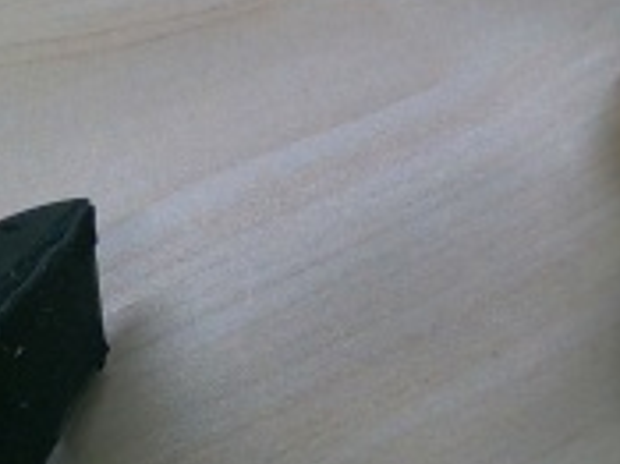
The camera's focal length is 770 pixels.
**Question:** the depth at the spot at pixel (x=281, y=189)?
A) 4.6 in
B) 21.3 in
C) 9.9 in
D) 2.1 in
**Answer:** A

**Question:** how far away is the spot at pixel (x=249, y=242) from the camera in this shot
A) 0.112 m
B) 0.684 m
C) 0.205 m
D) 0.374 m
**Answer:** A

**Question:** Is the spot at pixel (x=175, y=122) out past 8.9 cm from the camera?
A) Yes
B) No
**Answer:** A

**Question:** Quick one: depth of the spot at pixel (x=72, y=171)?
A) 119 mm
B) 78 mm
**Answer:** A

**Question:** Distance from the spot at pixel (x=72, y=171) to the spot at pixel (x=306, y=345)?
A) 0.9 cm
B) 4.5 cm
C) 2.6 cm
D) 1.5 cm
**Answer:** B

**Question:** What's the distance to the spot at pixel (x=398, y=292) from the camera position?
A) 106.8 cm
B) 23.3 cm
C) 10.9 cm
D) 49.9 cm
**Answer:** C

